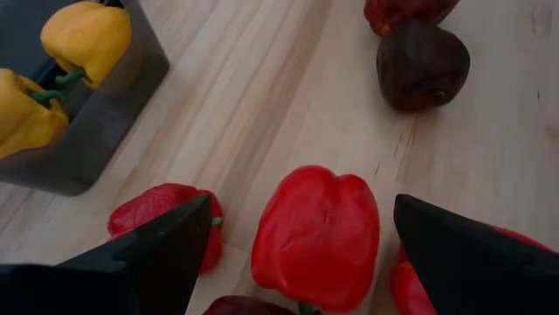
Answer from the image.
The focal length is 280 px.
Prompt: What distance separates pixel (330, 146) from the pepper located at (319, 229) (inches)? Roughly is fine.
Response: 4 inches.

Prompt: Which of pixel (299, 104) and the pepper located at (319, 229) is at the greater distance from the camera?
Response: Pixel (299, 104).

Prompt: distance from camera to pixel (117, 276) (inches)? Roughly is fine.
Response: 2 inches.

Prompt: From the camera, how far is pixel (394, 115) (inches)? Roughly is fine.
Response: 10 inches.

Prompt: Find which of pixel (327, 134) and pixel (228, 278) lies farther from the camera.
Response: Pixel (327, 134).

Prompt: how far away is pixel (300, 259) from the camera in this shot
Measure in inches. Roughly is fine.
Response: 6 inches.

